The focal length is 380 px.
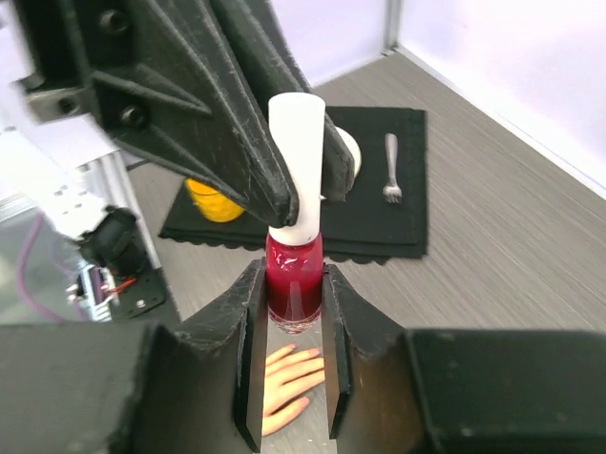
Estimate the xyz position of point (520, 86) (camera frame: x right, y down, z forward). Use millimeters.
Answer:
(415, -269, 705)

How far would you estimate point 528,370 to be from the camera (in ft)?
0.105

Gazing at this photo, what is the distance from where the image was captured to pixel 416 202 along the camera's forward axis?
2.122 ft

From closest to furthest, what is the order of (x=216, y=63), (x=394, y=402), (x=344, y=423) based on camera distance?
(x=394, y=402) < (x=344, y=423) < (x=216, y=63)

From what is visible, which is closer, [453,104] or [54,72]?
[54,72]

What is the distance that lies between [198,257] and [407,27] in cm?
74.0

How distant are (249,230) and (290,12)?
486 millimetres

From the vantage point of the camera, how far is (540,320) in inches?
20.54

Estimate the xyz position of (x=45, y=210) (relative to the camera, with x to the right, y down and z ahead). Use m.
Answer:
(-0.324, -0.021, 0.465)

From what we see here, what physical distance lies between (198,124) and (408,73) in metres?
0.865

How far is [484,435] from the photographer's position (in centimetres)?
2.9

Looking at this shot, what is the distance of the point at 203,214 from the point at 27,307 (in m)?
0.333

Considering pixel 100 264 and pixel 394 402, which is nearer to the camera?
pixel 394 402

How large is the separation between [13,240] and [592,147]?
1070 mm

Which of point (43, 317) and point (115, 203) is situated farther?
point (115, 203)

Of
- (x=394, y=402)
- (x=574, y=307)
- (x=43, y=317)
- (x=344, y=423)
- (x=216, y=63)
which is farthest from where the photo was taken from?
(x=43, y=317)

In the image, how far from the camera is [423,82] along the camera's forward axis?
2.758 feet

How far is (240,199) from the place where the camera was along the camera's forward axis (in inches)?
4.50

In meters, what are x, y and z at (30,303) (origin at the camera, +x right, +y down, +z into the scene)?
(-0.464, 0.131, 0.630)

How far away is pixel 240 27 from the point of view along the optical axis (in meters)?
0.105

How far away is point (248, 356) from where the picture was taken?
82 millimetres

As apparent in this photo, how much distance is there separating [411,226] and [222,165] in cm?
54.8

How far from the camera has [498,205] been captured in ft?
2.086
